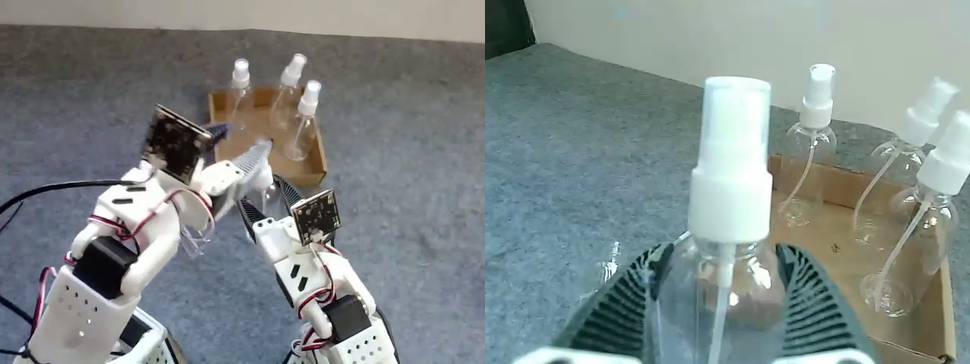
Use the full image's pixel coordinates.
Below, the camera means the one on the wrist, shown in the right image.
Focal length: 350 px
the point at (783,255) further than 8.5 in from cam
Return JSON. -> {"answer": false}
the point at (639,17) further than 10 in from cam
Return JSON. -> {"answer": true}
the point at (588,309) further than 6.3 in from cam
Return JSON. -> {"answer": false}
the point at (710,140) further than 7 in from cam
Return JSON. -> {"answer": false}
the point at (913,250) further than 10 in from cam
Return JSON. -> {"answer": false}
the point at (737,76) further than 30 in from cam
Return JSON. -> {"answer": false}
